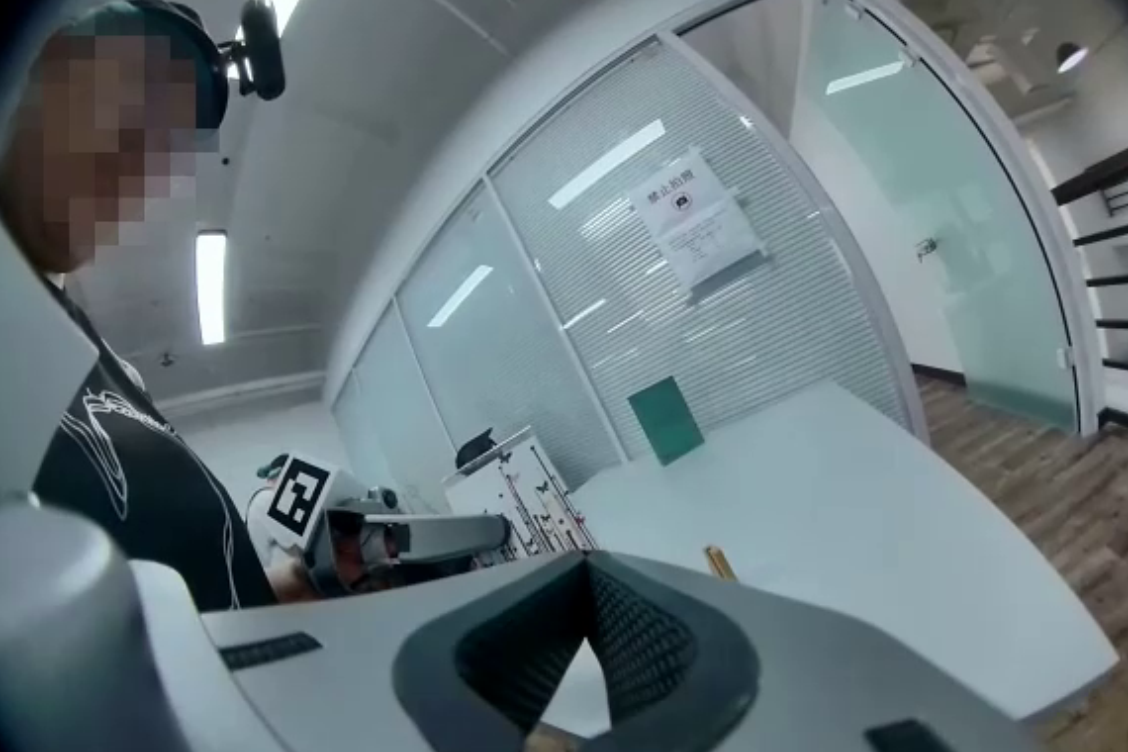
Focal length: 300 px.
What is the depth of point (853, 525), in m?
0.286
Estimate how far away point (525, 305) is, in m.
1.388
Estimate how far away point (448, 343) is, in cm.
169.9
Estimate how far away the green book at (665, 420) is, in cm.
101.9
